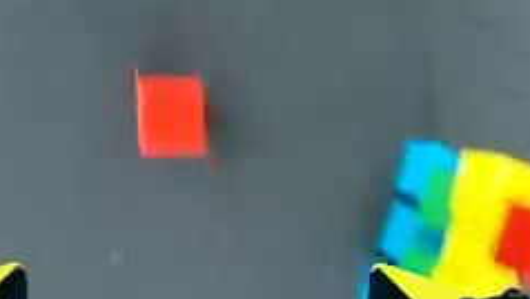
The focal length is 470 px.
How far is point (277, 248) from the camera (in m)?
0.24
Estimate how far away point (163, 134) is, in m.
0.20
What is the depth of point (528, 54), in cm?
27.3
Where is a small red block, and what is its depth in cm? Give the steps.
Pixel: (168, 99)
Edges: (172, 76), (172, 155)
Size in the image = 155 − 76 = 79 px
Real size ≈ 3.4 cm
Distance from the camera = focal length × real size / size in the image = 470 × 3.4 / 79 = 20.2 cm
